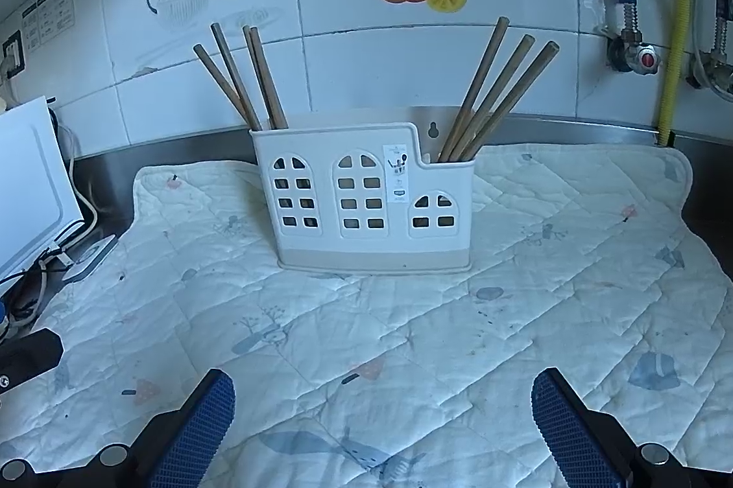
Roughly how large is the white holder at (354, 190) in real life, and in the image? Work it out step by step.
Real size ~ 18.5 cm
Opposite edges: (265, 195), (471, 188)
Size in pixels = sqrt((471 - 265)**2 + (195 - 188)**2) = 206 px
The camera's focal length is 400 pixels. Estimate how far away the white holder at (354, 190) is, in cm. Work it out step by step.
Distance from the camera = focal length * real size / size in pixels = 400 * 18.5 / 206 = 35.9 cm
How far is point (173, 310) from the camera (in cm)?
34.8
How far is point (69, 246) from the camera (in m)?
0.517
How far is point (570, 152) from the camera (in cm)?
41.1
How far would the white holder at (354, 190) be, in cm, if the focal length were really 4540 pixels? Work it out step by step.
Distance from the camera = focal length * real size / size in pixels = 4540 * 18.5 / 206 = 407.7 cm
